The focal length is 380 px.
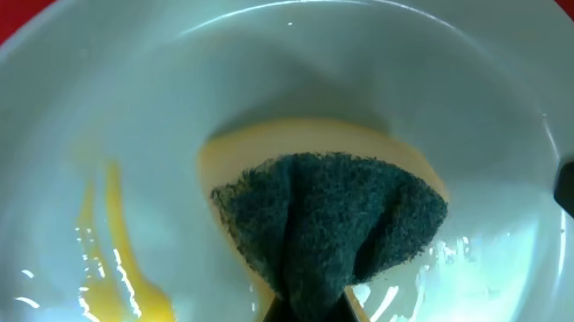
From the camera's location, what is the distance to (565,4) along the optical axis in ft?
0.367

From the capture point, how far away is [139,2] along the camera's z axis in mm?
84

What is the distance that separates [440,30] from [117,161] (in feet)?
0.299

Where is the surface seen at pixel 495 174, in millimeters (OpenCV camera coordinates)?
(67, 4, 117)

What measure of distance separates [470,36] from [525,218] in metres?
0.065

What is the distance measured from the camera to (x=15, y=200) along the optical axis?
9.0cm

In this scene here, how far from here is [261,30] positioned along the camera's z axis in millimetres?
94

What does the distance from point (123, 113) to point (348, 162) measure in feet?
0.180

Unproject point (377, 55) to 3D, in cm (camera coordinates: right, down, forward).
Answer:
(2.4, -2.9, 10.1)

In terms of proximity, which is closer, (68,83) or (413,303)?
(68,83)

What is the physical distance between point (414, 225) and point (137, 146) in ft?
0.241

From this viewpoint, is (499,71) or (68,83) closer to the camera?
(68,83)

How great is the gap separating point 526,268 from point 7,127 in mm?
158

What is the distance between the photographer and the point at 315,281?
0.083m

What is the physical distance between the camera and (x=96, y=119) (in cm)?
9.1

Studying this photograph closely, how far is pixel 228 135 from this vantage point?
0.322 ft

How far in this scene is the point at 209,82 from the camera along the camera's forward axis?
0.094 m

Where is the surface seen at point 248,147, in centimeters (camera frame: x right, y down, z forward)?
(-1.0, -0.3, 9.8)

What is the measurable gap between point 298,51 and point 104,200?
60 mm

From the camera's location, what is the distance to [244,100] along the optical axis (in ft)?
0.320

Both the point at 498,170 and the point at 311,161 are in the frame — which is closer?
the point at 311,161
